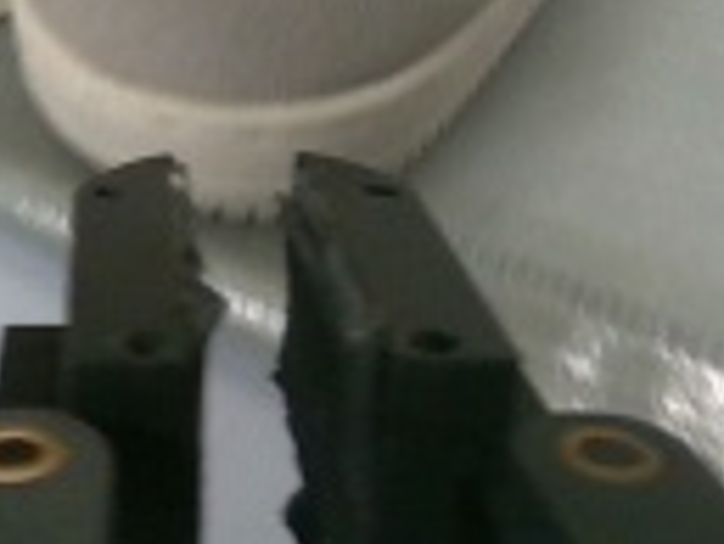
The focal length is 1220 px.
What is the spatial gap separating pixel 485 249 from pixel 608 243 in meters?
0.015

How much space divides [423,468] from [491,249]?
0.272 feet

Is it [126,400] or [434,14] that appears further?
[434,14]

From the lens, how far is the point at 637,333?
0.150 meters

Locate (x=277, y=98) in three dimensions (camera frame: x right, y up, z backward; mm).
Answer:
(-10, 20, -142)

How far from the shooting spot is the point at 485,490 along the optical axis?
7.7 centimetres

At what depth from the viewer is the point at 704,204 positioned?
160 mm

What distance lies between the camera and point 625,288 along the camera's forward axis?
0.504 feet

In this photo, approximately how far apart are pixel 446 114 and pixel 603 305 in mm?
31

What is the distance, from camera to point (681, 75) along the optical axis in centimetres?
17.1

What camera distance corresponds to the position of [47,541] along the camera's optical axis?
6.0 cm

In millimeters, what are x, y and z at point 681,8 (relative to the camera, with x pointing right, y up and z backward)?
(43, 37, -178)

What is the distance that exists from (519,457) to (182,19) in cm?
7.8

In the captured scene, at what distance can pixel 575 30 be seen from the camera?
176 millimetres

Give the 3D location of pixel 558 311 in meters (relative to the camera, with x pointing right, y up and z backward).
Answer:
(0.022, -0.004, -0.152)

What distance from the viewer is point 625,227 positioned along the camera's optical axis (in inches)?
6.25

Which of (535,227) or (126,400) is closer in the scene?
(126,400)

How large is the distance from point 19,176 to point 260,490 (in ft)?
0.177

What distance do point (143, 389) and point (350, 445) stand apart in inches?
0.54

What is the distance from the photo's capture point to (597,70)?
0.172m
